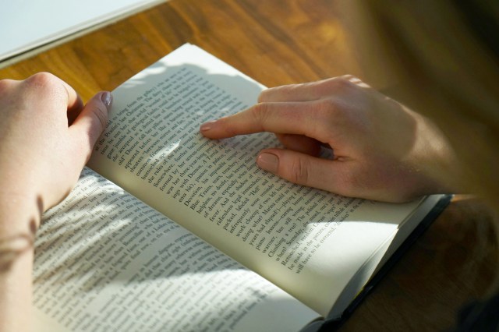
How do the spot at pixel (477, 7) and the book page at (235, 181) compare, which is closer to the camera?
It's the spot at pixel (477, 7).

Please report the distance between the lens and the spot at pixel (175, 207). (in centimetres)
Roughly 64.1 cm.

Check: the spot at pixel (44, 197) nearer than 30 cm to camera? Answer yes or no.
no

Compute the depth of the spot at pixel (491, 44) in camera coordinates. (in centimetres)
It's roughly 38.5 cm from the lens.

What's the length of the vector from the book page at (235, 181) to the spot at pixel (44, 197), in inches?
Around 4.9 in.

